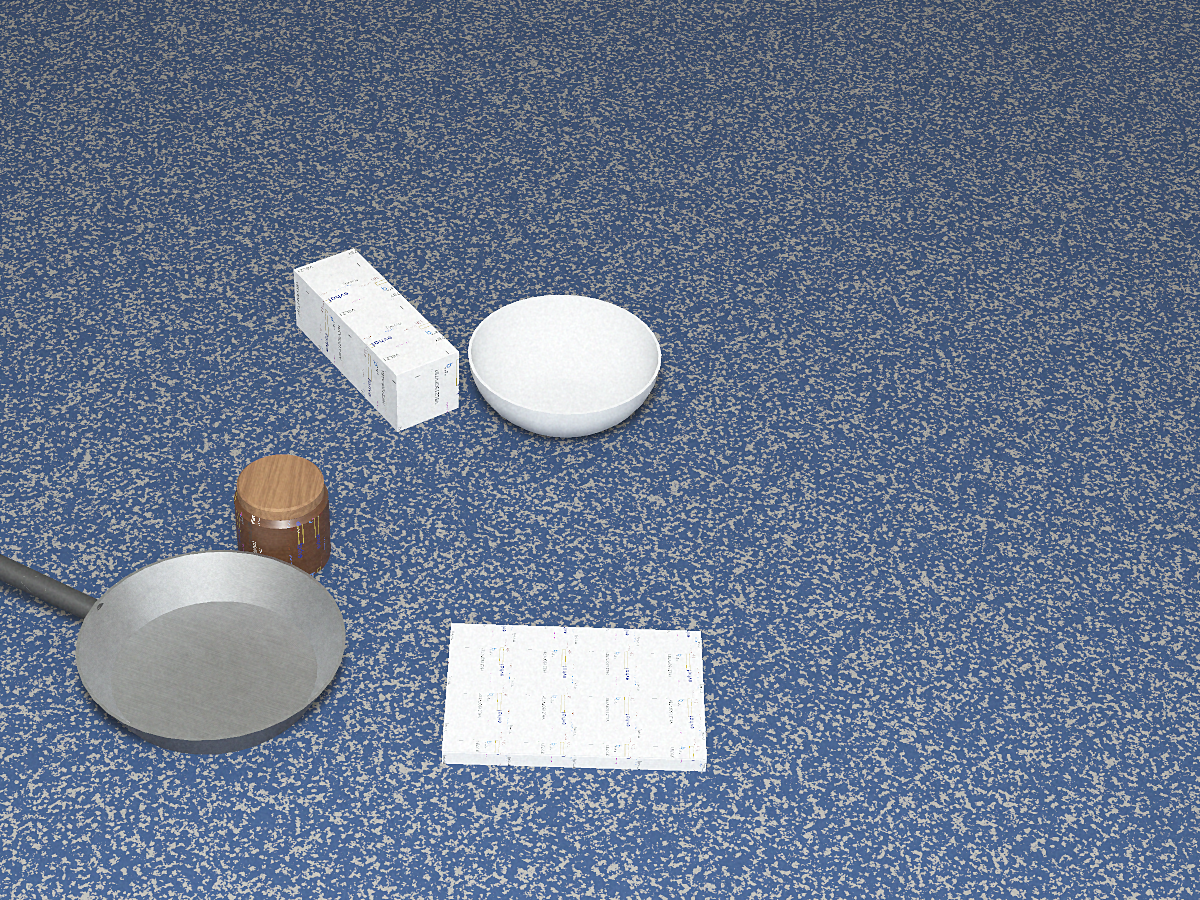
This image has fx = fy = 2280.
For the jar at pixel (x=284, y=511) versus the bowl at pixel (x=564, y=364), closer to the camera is the jar.
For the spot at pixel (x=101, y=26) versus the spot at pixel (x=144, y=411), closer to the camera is the spot at pixel (x=144, y=411).
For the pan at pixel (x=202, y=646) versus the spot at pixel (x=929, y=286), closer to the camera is the pan at pixel (x=202, y=646).
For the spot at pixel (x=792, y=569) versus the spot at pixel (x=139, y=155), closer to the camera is the spot at pixel (x=792, y=569).
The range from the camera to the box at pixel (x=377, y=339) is 2.3m.
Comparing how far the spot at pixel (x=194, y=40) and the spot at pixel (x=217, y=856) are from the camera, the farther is the spot at pixel (x=194, y=40).
